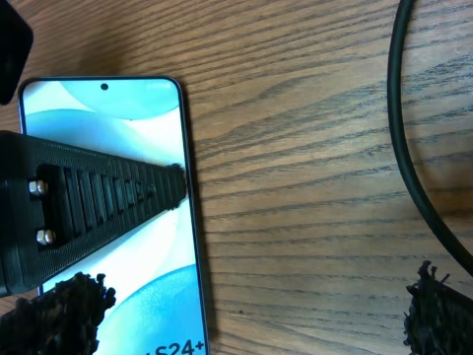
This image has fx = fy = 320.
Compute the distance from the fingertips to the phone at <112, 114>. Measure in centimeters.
Right now, the phone at <112, 114> is 12.2 cm from the gripper tips.
